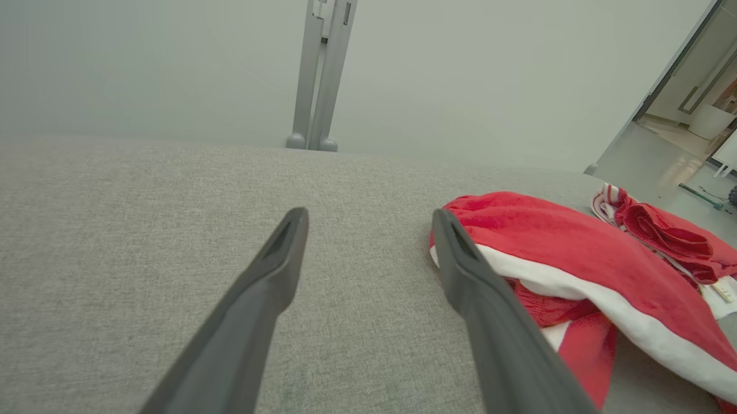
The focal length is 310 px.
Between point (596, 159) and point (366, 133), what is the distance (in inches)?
33.19

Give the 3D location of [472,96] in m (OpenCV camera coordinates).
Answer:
(0.245, -0.262, 0.733)

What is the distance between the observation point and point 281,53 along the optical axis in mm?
557

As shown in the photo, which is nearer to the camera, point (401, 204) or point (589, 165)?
point (401, 204)

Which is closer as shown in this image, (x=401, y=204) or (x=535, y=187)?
(x=401, y=204)

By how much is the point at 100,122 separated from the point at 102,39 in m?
0.148

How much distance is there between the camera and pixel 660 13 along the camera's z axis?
2.449ft

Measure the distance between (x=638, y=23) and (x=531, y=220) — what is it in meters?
0.887

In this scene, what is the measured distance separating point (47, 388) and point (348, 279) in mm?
159

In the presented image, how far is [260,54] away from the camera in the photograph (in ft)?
1.797

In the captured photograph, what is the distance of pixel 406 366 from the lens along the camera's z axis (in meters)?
0.179

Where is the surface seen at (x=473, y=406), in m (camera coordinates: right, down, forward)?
(0.058, 0.110, 0.172)

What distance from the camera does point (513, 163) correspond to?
93.2cm

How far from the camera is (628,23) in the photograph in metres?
0.738

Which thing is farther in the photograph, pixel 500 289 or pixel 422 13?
pixel 422 13

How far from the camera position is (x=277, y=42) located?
54.3 centimetres

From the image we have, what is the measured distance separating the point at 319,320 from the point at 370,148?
0.589 metres

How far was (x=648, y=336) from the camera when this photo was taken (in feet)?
0.591

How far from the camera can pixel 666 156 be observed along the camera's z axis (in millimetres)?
2806

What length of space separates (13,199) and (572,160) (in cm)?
122.8

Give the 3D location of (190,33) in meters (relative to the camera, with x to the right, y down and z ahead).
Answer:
(-0.294, -0.288, 0.493)

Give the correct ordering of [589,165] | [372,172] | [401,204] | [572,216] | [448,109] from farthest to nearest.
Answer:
[589,165] → [448,109] → [372,172] → [401,204] → [572,216]

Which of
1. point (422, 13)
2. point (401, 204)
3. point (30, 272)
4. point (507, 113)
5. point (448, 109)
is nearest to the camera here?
point (30, 272)
